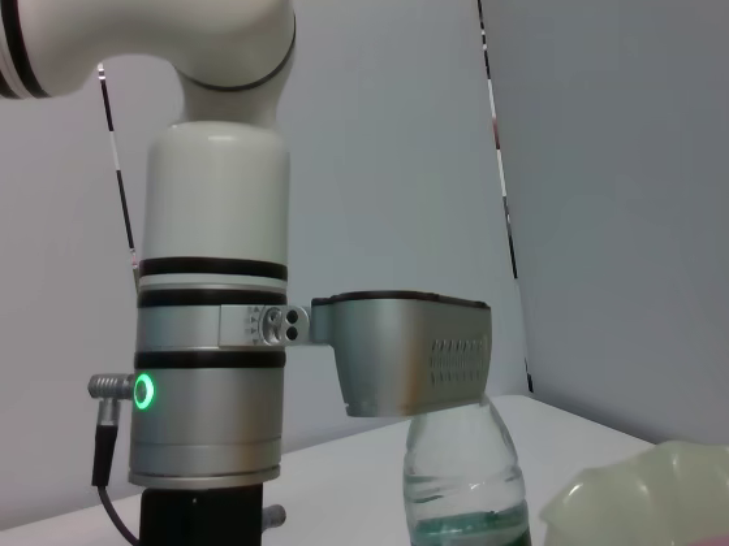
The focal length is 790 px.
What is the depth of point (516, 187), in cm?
87.4
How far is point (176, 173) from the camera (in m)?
0.318
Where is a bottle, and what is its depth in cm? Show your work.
Location: (465, 484)
Edge pixels: (403, 482), (521, 471)
Apparent size = sqrt((521 - 403)^2 + (482 - 471)^2) = 119 px
True size ≈ 5.7 cm
Depth = focal length * true size / apparent size = 790 * 5.7 / 119 = 37.8 cm
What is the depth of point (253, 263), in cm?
31.8
